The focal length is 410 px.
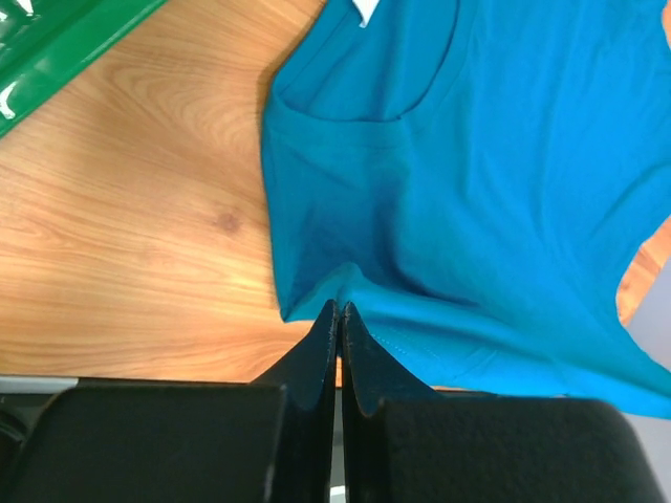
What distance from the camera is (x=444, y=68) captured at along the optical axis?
0.941ft

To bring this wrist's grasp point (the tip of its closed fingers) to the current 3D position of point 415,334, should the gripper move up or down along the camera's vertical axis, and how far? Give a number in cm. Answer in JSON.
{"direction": "down", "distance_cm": 4.8}

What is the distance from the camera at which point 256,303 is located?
0.936 feet

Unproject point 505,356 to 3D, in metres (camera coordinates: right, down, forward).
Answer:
(0.162, 0.102, 0.404)

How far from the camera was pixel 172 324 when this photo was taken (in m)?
0.257

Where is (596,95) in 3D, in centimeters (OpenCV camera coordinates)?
(25.2, -15.8, 40.3)

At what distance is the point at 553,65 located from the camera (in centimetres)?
34.6

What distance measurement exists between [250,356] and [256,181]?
0.131m

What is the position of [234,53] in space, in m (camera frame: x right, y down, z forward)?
(-0.057, -0.106, 0.215)

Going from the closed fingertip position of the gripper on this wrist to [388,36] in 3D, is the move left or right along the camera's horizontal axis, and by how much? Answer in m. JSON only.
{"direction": "right", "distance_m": 0.030}

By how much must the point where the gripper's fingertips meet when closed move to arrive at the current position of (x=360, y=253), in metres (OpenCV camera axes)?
(0.014, -0.022, 0.160)

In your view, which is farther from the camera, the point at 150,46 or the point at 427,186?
the point at 427,186

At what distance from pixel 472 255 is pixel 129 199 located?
27.4cm

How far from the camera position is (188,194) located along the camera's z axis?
0.759 feet

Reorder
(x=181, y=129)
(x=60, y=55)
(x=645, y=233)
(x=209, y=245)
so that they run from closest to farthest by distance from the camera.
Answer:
(x=60, y=55)
(x=181, y=129)
(x=209, y=245)
(x=645, y=233)

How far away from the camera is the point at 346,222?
0.294 m

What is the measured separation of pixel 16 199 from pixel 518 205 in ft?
1.234

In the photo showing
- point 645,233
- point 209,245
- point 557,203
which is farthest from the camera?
point 645,233

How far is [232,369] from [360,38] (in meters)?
0.239

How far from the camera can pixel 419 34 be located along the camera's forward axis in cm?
26.7

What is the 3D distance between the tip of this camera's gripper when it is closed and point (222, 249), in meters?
0.132

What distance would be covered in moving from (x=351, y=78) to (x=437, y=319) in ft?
0.684

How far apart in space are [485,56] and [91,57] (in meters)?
0.266

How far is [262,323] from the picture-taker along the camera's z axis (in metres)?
0.295

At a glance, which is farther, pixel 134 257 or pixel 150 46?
pixel 134 257

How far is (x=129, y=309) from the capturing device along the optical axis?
23.9 centimetres

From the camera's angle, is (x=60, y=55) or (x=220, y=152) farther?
(x=220, y=152)
